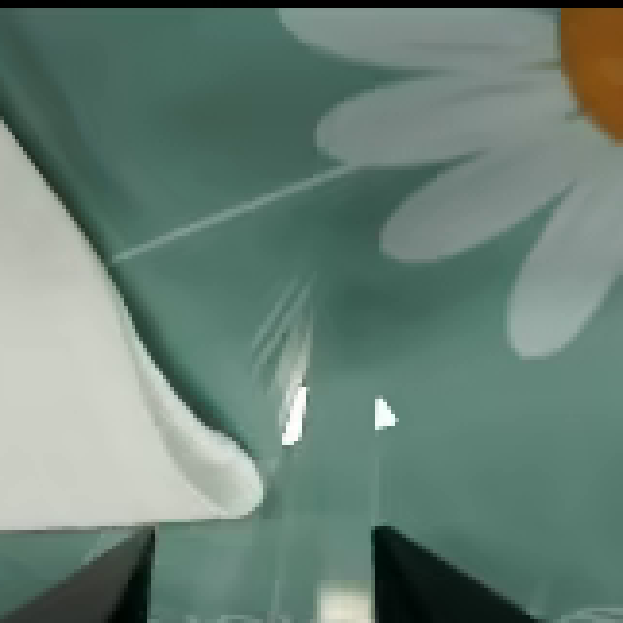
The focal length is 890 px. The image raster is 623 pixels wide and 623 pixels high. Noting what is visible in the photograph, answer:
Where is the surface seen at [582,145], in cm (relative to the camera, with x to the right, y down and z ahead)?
(4.5, -2.8, 15.5)

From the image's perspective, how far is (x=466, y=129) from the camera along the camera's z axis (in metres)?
0.16

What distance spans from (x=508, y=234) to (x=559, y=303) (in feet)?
0.06

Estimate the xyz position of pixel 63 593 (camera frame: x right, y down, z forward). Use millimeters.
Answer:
(-43, 49, 148)

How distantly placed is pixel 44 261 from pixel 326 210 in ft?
0.24

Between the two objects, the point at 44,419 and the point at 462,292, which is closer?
the point at 462,292

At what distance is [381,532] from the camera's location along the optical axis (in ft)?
0.63

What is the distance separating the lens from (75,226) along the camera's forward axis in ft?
0.66

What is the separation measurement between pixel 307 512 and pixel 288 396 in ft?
0.13

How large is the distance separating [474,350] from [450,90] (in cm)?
5.4

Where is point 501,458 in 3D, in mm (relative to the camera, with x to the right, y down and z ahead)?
(42, 33, 199)

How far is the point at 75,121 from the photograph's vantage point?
0.18m

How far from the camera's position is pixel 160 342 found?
8.42 inches

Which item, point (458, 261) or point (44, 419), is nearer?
point (458, 261)

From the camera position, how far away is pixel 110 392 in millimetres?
229

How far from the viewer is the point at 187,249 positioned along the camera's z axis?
0.638ft

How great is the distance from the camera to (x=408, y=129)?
0.16 metres

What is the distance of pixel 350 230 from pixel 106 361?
0.261ft

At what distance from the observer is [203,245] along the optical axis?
0.19 meters

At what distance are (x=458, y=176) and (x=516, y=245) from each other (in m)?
0.02
